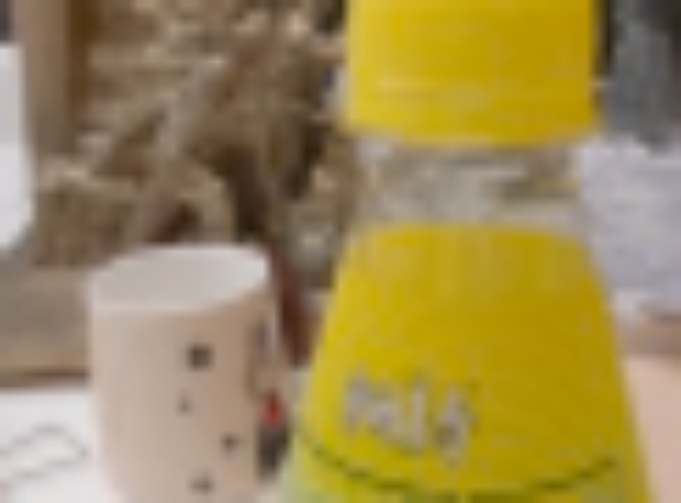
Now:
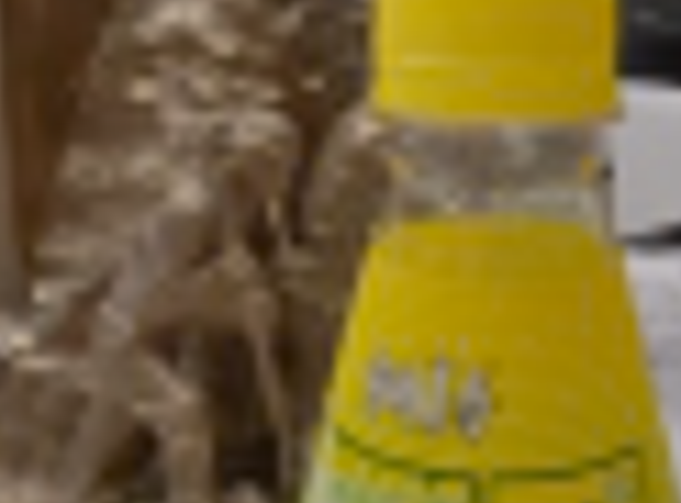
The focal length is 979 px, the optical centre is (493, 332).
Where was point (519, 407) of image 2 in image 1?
moved
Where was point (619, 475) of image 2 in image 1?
moved
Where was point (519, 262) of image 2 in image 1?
moved
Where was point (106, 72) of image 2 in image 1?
out of view
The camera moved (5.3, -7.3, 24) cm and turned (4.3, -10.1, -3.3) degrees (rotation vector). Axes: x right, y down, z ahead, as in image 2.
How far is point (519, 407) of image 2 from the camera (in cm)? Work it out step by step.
In image 1: it moved, so can't triangulate
Estimated depth ≈ 11.7 cm
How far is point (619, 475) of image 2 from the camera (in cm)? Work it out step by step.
In image 1: it moved, so can't triangulate
Estimated depth ≈ 12.3 cm
